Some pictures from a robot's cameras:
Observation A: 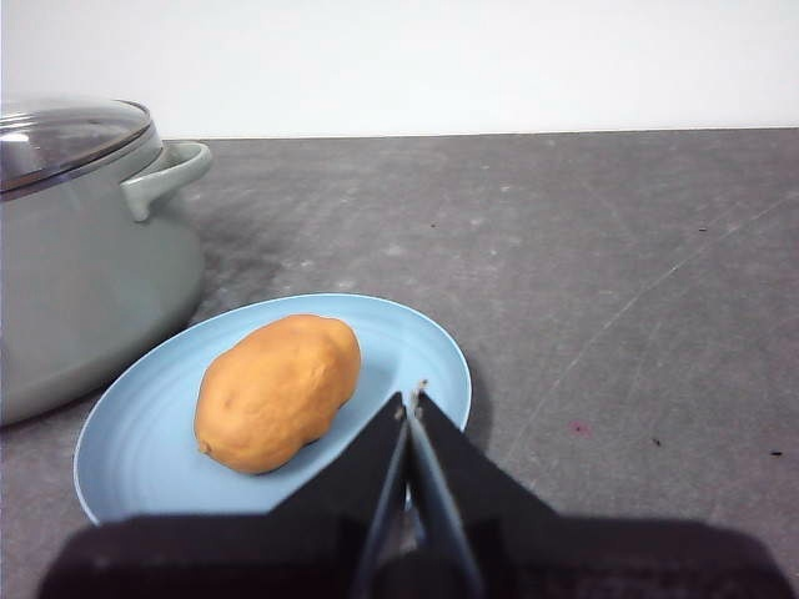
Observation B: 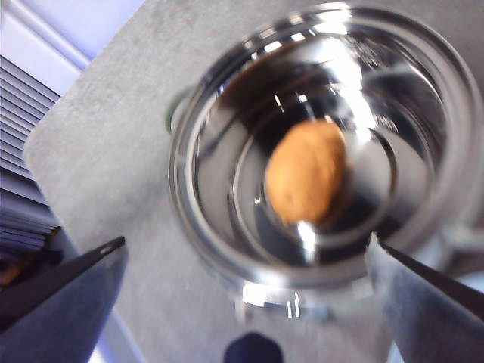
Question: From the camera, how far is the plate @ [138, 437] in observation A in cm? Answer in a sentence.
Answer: The camera sees the plate @ [138, 437] in observation A at a depth of 30.3 centimetres.

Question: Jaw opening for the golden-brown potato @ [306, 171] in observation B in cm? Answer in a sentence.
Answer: The true width of the golden-brown potato @ [306, 171] in observation B is 6.6 centimetres.

